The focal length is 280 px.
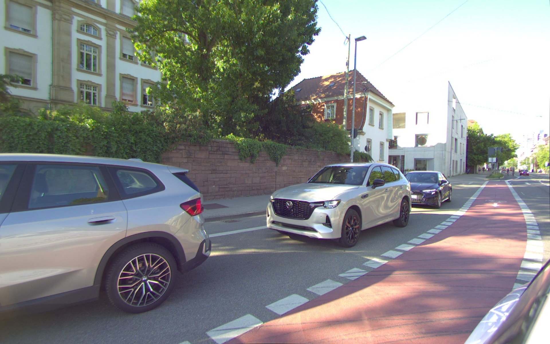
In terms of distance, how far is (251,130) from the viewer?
57.0 feet

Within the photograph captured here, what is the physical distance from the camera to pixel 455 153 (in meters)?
47.1

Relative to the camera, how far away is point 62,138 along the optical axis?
27.1 ft

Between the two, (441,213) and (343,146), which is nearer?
(441,213)

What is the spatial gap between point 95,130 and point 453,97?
49.2 meters

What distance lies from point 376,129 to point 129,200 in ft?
94.0

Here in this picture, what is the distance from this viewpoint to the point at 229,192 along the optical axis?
40.2 feet

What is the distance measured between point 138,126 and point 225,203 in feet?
12.7

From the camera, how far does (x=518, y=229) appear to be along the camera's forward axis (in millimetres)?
7131

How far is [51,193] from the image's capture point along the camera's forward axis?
3098mm

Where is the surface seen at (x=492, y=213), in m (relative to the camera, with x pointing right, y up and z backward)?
(7.25, -1.43, -9.32)

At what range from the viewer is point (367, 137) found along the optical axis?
2675 cm

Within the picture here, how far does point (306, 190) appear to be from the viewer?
5.78 meters

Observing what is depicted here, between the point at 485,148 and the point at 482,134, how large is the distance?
3008 millimetres

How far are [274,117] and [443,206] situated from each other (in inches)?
402

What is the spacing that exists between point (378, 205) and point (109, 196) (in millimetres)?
5390

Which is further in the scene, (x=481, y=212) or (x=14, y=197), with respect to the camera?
(x=481, y=212)

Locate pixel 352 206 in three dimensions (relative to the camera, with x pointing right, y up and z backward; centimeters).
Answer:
(160, -73, -562)

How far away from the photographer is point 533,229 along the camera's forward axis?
7.12m

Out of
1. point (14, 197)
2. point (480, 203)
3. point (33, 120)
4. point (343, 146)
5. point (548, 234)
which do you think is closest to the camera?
point (14, 197)

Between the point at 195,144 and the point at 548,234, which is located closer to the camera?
the point at 548,234

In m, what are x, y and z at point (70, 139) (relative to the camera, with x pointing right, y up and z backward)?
(-5.86, 0.82, -8.31)

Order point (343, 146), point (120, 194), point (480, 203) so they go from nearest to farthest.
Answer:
point (120, 194) → point (480, 203) → point (343, 146)
